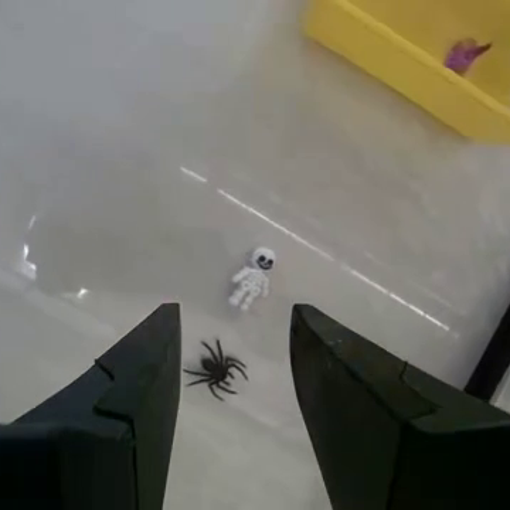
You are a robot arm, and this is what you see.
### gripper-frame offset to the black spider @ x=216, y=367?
left 0.4 centimeters, down 9.3 centimeters and forward 12.3 centimeters

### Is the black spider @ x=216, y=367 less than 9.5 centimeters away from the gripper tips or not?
no

